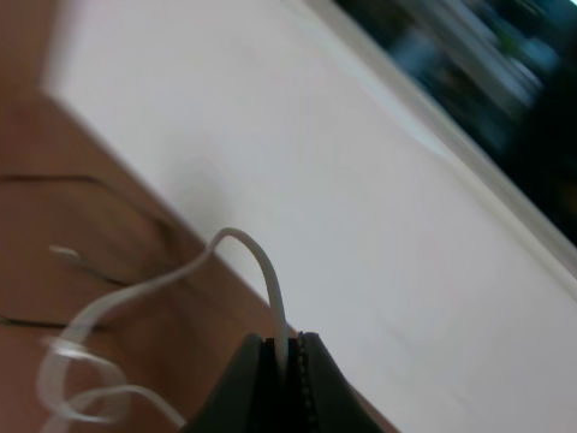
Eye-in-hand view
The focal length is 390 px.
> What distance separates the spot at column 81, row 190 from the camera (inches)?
21.6 inches
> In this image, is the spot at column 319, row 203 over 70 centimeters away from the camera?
no
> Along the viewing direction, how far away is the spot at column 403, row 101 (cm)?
40.5 centimeters
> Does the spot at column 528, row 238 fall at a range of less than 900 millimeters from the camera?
yes
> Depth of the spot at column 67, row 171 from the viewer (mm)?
555 millimeters
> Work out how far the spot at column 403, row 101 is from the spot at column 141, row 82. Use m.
0.345 meters
